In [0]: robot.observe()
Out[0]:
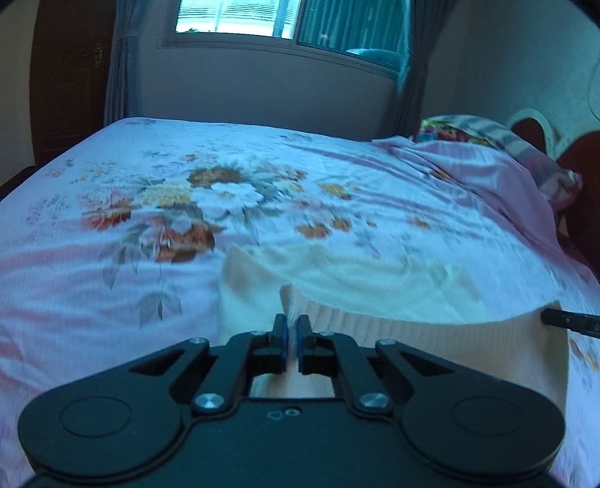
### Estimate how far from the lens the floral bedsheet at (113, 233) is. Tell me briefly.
Looks like 0.363 m.

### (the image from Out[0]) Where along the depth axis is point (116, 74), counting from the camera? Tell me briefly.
1.210 m or so.

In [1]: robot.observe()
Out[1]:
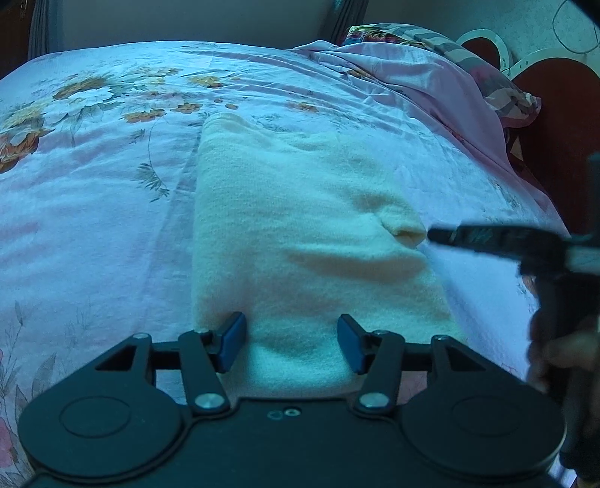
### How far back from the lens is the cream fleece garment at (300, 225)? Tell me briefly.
Around 0.193 m.

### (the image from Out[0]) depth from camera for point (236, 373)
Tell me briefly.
It's roughly 0.074 m from the lens.

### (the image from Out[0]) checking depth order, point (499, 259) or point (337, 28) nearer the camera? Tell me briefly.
Looks like point (499, 259).

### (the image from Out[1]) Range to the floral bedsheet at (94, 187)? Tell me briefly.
I'd estimate 0.200 m.

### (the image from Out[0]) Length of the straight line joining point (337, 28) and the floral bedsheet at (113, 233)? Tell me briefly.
2.241 m or so.

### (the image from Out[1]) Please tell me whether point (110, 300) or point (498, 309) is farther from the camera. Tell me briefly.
Point (498, 309) is farther.

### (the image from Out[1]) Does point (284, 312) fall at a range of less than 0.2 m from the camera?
yes

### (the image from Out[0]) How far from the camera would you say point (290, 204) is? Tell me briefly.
Roughly 0.514 m from the viewpoint.

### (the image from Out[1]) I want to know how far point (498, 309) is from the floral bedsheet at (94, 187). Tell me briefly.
About 0.428 m apart.

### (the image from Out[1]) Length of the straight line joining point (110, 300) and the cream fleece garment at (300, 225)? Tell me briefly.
I get 0.137 m.

